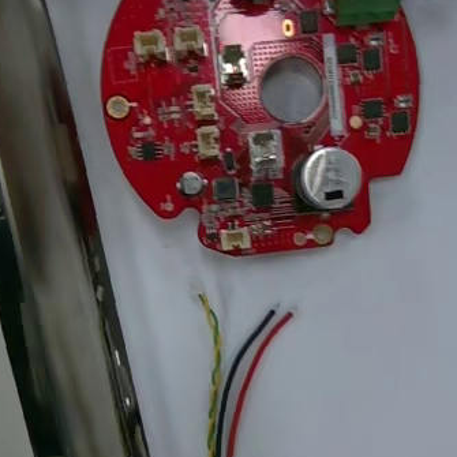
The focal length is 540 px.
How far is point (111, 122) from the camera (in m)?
0.152
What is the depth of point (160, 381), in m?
0.180
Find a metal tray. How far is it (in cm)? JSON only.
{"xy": [3, 276], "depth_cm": 14.9}
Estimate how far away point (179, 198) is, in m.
0.155
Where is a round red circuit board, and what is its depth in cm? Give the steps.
Pixel: (243, 112)
Endpoints: (101, 95), (417, 60)
Size in pixels = √((417 - 101)² + (95 - 60)²) = 318 px
Physical size ≈ 9.0 cm
Distance = focal length × physical size / size in pixels = 540 × 9.0 / 318 = 15.3 cm
